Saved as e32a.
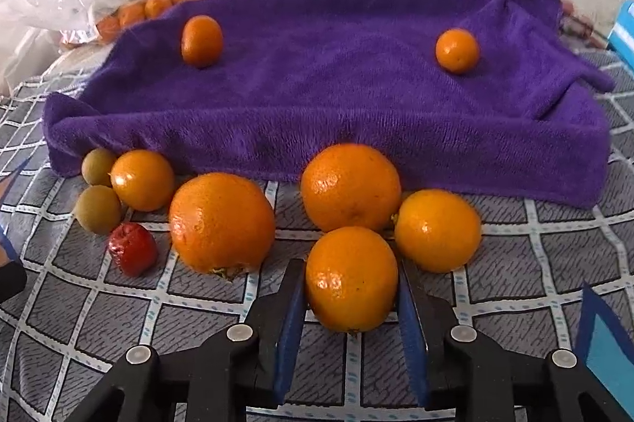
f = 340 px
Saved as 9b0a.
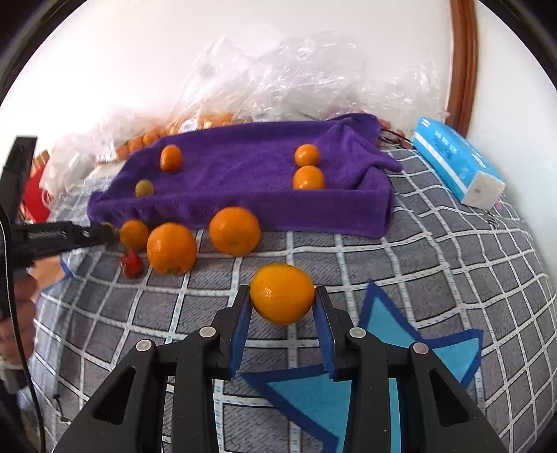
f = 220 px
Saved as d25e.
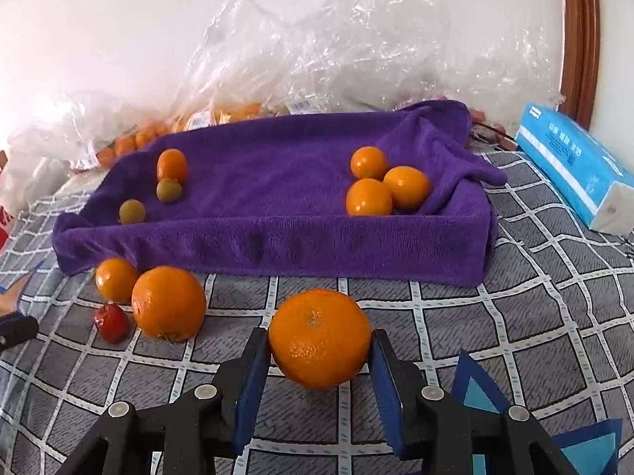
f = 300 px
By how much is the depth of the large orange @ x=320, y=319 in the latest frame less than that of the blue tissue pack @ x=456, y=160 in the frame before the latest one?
8.5 centimetres
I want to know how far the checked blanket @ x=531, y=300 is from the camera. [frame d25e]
13.7 centimetres
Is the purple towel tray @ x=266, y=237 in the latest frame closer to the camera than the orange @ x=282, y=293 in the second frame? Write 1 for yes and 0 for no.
0
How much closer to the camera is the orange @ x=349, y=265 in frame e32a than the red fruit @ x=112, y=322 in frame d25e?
4.6 centimetres
